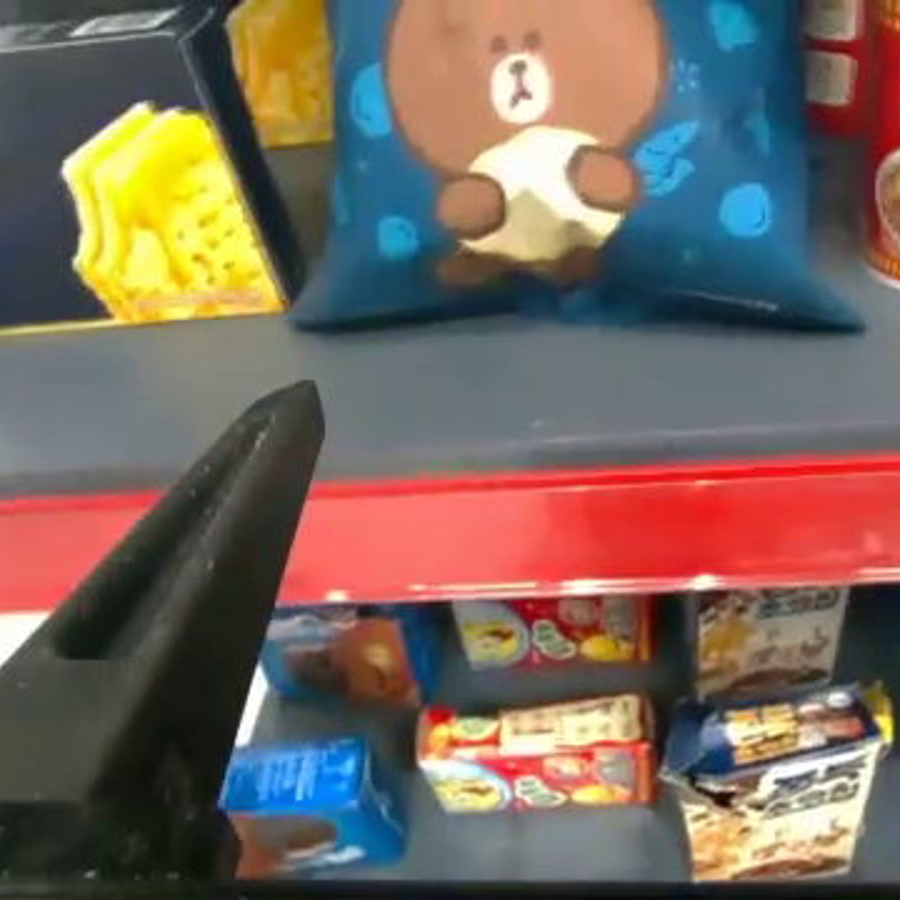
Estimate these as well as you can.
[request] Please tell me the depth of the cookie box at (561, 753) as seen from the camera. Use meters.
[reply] 0.482
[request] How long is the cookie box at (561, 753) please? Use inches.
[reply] 5.3
